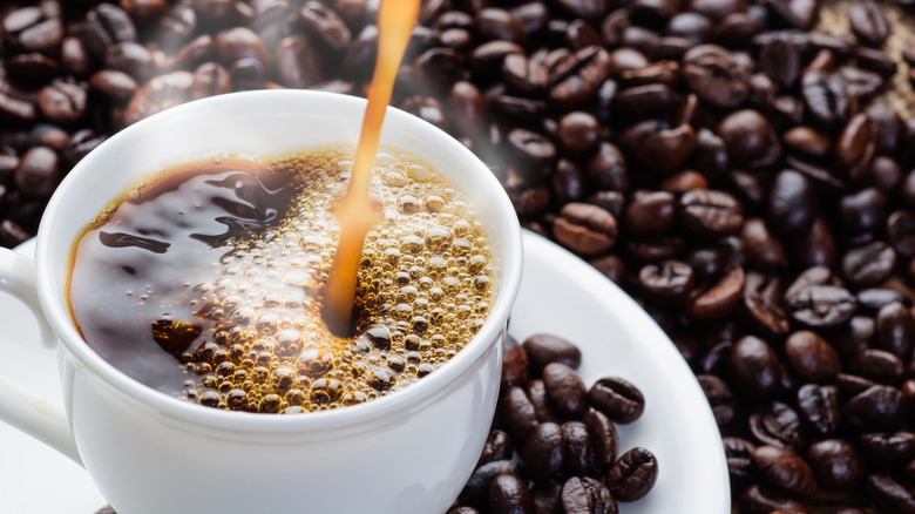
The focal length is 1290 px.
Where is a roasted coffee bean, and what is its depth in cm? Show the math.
Pixel: (820, 305)
Edges: (785, 303), (856, 306)
Apparent size = sqrt((856 - 785)**2 + (306 - 303)**2) = 71 px
True size ~ 1.2 cm
Depth = focal length * true size / apparent size = 1290 * 1.2 / 71 = 21.8 cm
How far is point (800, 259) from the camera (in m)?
0.22
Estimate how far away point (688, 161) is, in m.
0.23
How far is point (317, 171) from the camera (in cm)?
15.5
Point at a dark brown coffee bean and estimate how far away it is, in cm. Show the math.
Pixel: (584, 228)
Edges: (554, 220), (616, 236)
Apparent size = sqrt((616 - 554)**2 + (236 - 220)**2) = 64 px
True size ~ 1.1 cm
Depth = focal length * true size / apparent size = 1290 * 1.1 / 64 = 22.2 cm
